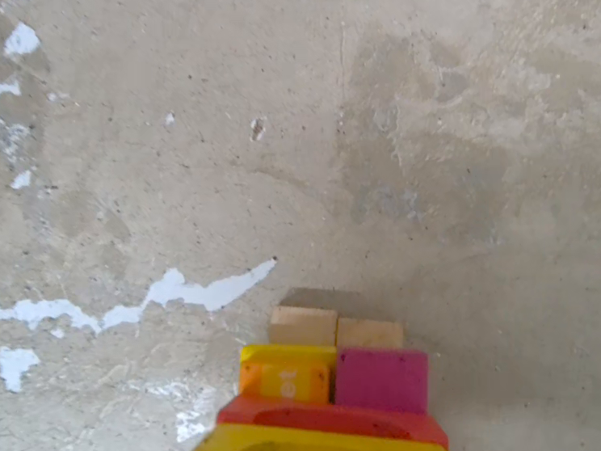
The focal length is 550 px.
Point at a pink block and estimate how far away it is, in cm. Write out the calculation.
Location: (379, 378)
Edges: (335, 379), (427, 382)
Size in pixels = √((427 - 335)² + (382 - 379)²) = 92 px
True size ≈ 2.9 cm
Depth = focal length · true size / size in pixels = 550 · 2.9 / 92 = 17.3 cm
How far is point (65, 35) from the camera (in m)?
0.24
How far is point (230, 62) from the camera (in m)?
0.24
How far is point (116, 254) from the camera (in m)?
0.22
